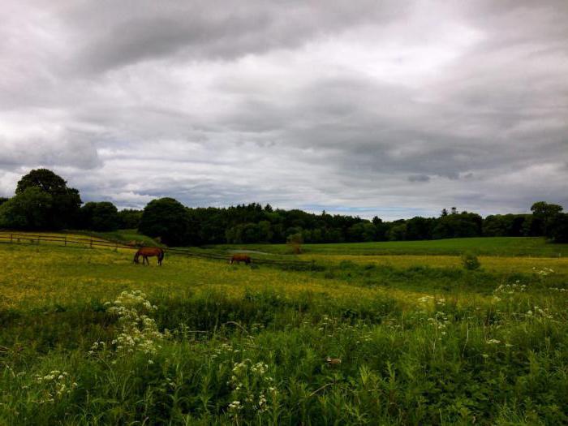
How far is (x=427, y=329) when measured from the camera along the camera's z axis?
6.27 meters

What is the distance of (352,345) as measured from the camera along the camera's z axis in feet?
18.7

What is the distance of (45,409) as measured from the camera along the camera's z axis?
3.70m

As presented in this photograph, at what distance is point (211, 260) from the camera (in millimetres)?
42469

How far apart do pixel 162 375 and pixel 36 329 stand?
7.83 m

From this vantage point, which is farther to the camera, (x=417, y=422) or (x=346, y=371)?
(x=346, y=371)

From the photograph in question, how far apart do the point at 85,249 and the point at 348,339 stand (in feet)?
134

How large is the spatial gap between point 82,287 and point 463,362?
18920mm

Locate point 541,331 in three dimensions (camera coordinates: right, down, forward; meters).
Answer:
(4.10, 1.88, 5.63)

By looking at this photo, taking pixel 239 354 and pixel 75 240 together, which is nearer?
pixel 239 354

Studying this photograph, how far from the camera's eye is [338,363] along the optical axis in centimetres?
500

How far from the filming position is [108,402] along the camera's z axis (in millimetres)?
3771

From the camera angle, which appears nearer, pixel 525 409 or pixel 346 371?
pixel 525 409

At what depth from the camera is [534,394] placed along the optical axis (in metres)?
4.12

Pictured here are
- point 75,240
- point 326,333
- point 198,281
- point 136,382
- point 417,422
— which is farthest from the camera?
point 75,240

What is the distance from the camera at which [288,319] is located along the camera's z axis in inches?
420

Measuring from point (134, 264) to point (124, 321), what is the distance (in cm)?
2481

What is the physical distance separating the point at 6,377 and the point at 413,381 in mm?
5411

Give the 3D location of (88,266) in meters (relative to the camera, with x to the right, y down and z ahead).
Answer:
(-15.34, 4.21, 27.83)

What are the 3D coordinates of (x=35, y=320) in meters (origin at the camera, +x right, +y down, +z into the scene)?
(-7.56, 3.28, 10.76)

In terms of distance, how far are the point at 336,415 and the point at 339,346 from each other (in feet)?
5.78

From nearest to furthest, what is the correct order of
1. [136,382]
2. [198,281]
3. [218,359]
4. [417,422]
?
[417,422]
[136,382]
[218,359]
[198,281]

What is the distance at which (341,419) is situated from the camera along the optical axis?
11.7 ft
